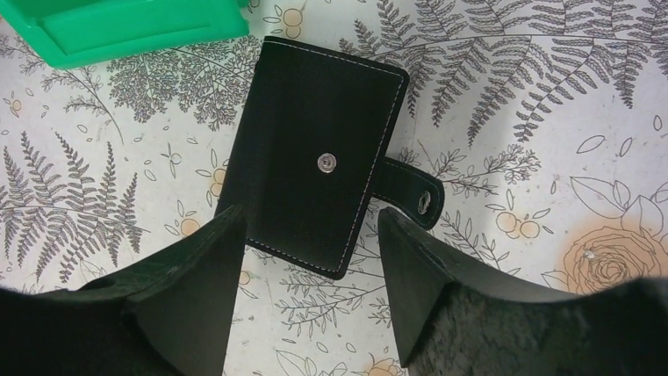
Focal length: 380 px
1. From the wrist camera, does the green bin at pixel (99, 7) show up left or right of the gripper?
Left.
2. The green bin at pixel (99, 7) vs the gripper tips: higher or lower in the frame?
Higher.
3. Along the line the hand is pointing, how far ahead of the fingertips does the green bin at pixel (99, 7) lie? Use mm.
97 millimetres.
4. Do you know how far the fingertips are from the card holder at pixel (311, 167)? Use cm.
3.9 centimetres.
